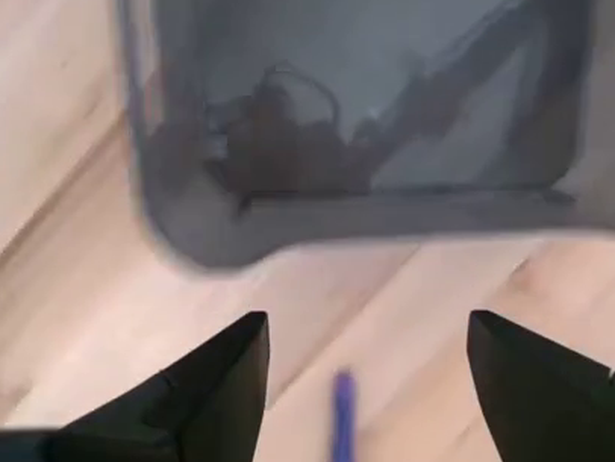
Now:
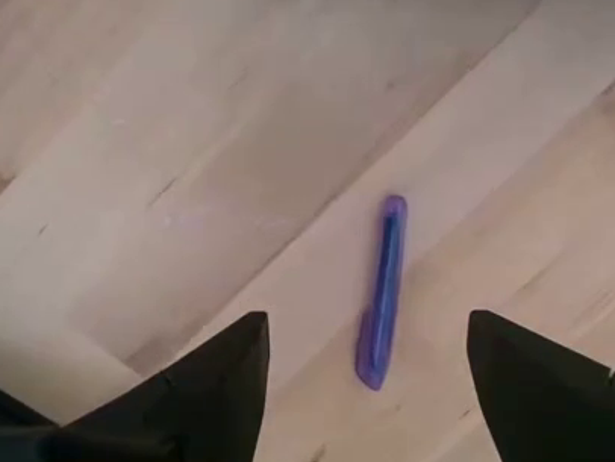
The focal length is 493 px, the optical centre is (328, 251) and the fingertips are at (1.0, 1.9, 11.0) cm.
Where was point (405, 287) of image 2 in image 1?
[360, 445]
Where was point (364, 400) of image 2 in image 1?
out of view
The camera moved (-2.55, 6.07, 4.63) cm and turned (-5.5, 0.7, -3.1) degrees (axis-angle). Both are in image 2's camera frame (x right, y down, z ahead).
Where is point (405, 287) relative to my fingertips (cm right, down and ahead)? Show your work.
Same point in image 1: (360, 445)
Lens distortion: small
Corrected for the turn = (360, 445) rotated by (5.5, -0.7, 3.1) degrees = (344, 393)
Shift in y = 393 - 287 = 106 px
Pixels from centre = 393 - 251 = 142 px
Depth = (focal length * move down - pixels from centre * move ahead) / shift = (493 * 6.07 - 142 * 4.63) / 106 = (2992.51 - 657.46) / 106 = 2335.05 / 106 = 22.0 cm
Right of the camera = (x - centre x) * depth / focal length = (405 - 328) * 22.0 / 493 = 3.4 cm
Down from the camera = (y - centre y) * depth / focal length = (287 - 251) * 22.0 / 493 = 1.6 cm
Offset = (right, down, depth) - fingertips = (3.4, 1.6, 22.0) - (1.0, 1.9, 11.0) = (2.4, -0.3, 11.0) cm
Would closing now pinch that exact spot? no
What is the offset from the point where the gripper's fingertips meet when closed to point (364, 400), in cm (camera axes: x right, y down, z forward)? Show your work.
Same point in image 1: out of view, so can't triangulate
Estimated depth ≈ 24.2 cm
Right of the camera = (x - centre x) * depth / focal length = (364 - 328) * 24.2 / 493 = 1.8 cm
Down from the camera = (y - centre y) * depth / focal length = (400 - 251) * 24.2 / 493 = 7.3 cm
Offset = (right, down, depth) - fingertips = (1.8, 7.3, 24.2) - (1.0, 1.9, 11.0) = (0.8, 5.4, 13.2) cm
Would closing now pinch that exact spot? no
